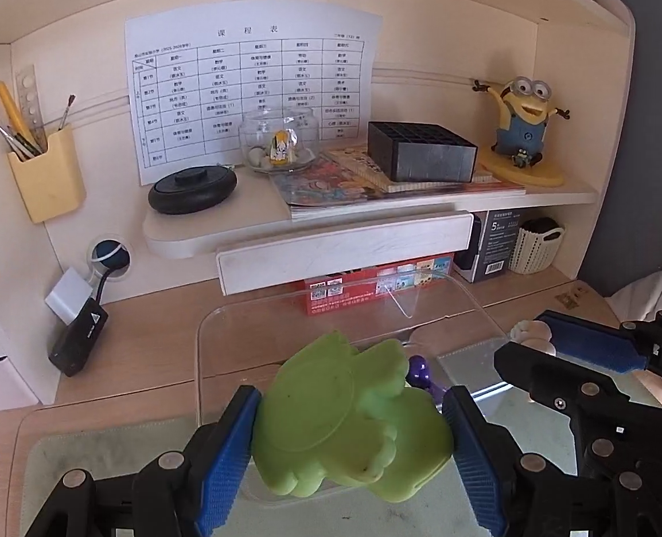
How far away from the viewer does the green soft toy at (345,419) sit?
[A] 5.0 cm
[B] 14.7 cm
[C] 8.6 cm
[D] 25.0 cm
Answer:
C
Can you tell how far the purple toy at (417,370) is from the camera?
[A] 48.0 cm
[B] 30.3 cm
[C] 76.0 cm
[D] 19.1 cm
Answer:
B
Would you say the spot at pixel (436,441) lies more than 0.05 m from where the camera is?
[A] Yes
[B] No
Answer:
A
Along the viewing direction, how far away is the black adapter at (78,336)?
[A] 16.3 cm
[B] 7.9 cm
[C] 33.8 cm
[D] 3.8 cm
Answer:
C
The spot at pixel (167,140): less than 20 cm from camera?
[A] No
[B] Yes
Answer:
A
